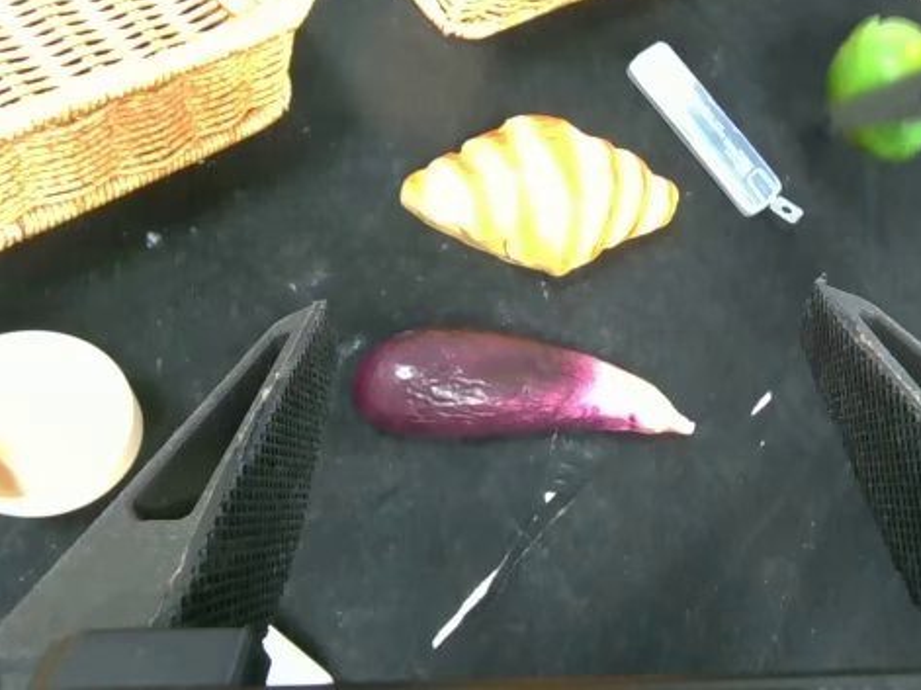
Prompt: To grasp the purple eggplant, what opening width is needed?
A: 20 mm
B: 40 mm
C: 80 mm
Response: B: 40 mm

Prompt: Let me know the depth of the purple eggplant.
A: 528 mm
B: 265 mm
Response: B: 265 mm

